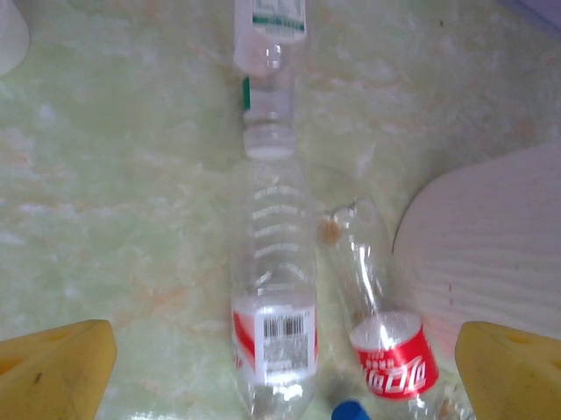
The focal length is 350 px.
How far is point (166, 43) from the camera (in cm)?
27.9
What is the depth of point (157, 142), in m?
0.273
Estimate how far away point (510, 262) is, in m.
0.214
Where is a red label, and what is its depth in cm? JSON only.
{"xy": [401, 372], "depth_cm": 26.5}
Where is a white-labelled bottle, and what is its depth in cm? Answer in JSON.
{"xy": [14, 34], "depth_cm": 22.7}
